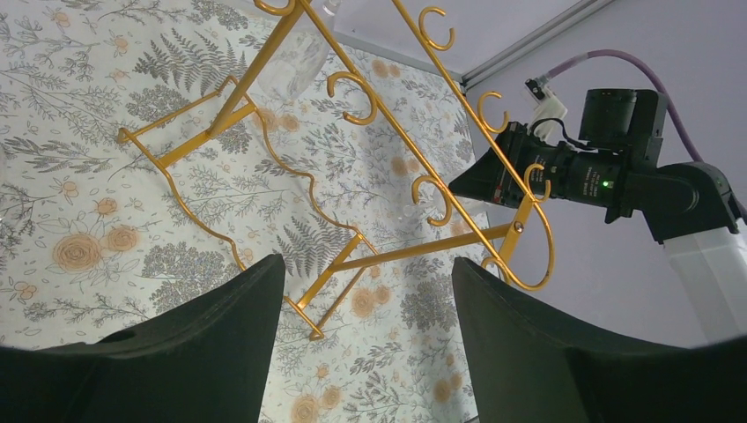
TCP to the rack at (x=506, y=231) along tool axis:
4in
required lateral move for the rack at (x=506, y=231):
Right
